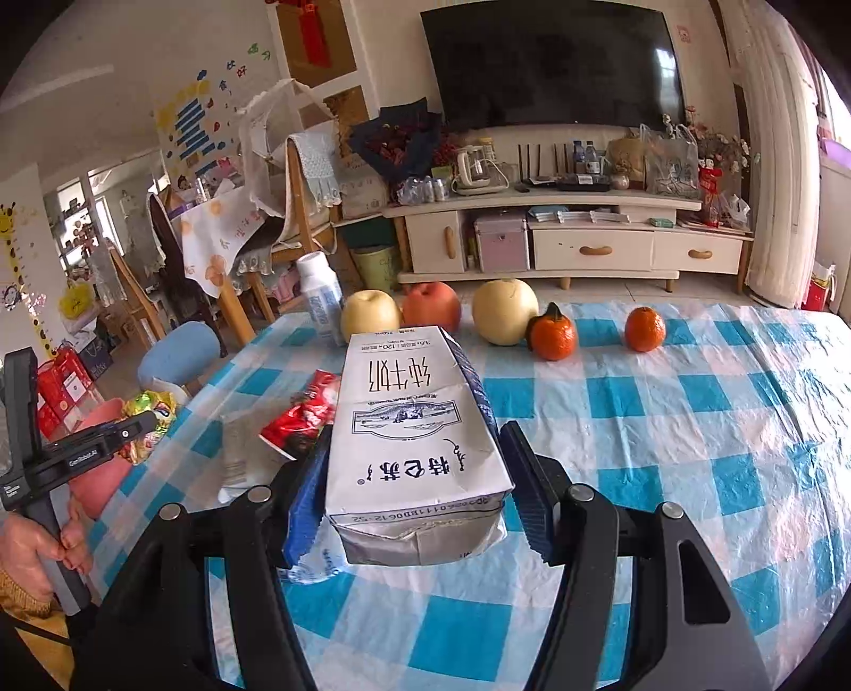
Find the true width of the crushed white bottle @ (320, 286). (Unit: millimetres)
roughly 47 millimetres
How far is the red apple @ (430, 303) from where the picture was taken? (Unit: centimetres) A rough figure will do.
roughly 39 centimetres
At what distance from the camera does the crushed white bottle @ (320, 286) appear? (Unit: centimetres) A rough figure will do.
roughly 40 centimetres
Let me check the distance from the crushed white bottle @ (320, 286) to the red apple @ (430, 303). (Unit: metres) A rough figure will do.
roughly 0.14 metres
